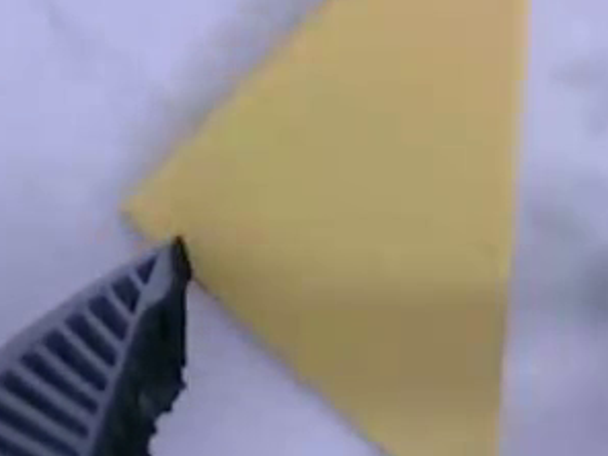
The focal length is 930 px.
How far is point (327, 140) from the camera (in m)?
0.114
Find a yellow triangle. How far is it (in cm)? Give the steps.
Location: (339, 200)
Endpoints: (183, 144), (513, 165)
Span in the image = sqrt((513 - 183)^2 + (165 - 144)^2) = 331 px
True span: about 4.1 cm
Distance = focal length * true span / span in the image = 930 * 4.1 / 331 = 11.5 cm
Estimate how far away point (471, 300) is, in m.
0.118
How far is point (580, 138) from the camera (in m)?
0.118
